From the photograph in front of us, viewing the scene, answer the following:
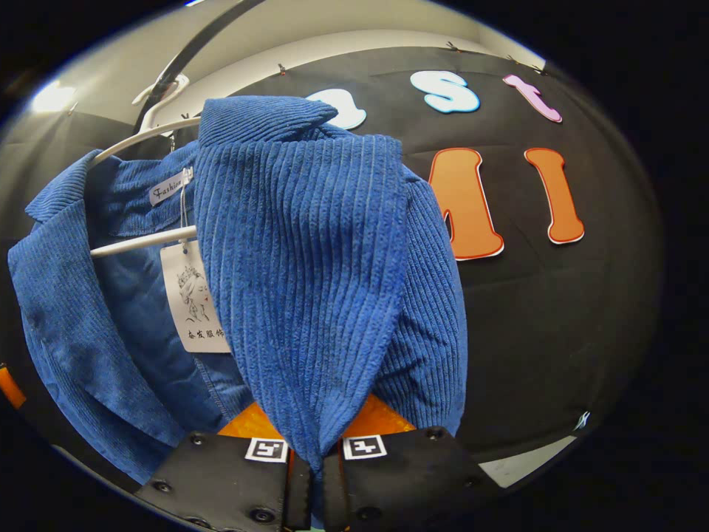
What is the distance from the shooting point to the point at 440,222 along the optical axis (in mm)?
139

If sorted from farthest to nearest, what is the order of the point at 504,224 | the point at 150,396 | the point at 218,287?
the point at 504,224 > the point at 150,396 > the point at 218,287

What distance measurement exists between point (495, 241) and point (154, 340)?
683 mm

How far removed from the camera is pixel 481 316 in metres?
0.573

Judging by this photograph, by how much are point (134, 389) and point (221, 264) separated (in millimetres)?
141

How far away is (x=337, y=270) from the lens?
0.081 meters

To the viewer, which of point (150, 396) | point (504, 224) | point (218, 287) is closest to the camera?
point (218, 287)

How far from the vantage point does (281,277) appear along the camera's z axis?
0.079 meters

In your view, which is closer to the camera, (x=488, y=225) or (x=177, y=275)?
(x=177, y=275)

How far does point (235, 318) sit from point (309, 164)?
0.067 metres

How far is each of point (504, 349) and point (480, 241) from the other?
368mm

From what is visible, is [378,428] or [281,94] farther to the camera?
[281,94]

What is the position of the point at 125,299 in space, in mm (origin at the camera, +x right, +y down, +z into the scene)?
(-200, 34, 133)

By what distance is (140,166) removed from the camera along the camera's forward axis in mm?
140

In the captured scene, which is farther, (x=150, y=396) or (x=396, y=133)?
(x=396, y=133)

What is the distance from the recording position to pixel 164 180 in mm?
143

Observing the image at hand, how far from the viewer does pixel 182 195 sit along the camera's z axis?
139mm

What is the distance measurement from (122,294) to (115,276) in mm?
20

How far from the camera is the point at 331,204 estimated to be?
0.077m

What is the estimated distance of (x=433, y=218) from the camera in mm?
136

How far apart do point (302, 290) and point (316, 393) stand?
45 millimetres

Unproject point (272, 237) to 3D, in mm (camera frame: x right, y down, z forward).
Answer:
(-29, -12, 78)

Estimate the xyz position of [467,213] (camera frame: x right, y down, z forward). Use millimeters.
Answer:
(294, -151, 545)
